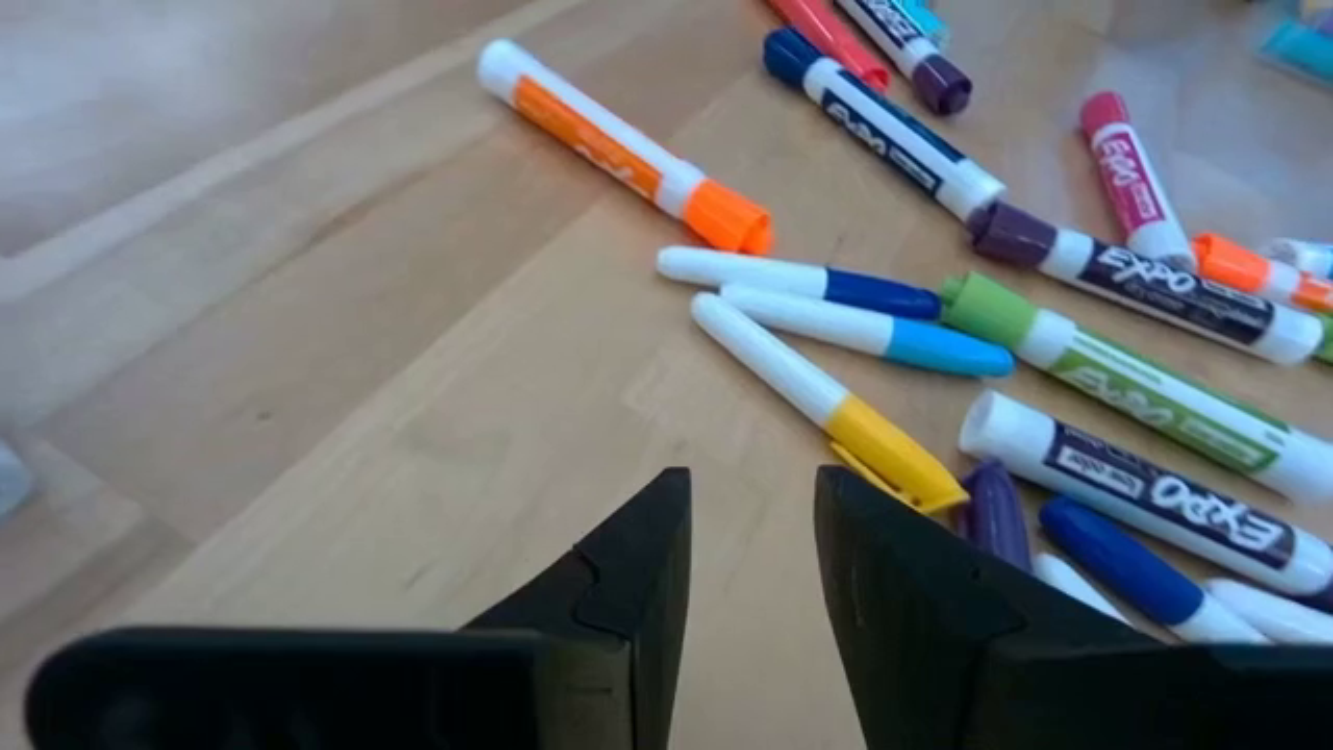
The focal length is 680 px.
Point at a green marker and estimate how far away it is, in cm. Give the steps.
Position in the image: (1229, 430)
Endpoints: (1127, 414), (1153, 364)
Size in the image = sqrt((1153 - 1127)**2 + (414 - 364)**2) = 56 px
True size ~ 1.7 cm
Depth = focal length * true size / size in the image = 680 * 1.7 / 56 = 20.6 cm
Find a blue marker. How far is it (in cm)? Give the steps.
Position in the image: (1098, 544)
Endpoints: (1133, 605), (1164, 563)
Size in the image = sqrt((1164 - 1133)**2 + (605 - 563)**2) = 52 px
True size ~ 1.3 cm
Depth = focal length * true size / size in the image = 680 * 1.3 / 52 = 17.0 cm
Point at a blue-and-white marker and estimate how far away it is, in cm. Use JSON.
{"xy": [890, 132], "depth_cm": 27.3}
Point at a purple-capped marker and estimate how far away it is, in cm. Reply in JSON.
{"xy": [992, 528], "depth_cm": 16.9}
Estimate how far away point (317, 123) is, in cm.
22.6
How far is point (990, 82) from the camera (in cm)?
35.7
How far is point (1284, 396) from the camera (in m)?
0.245
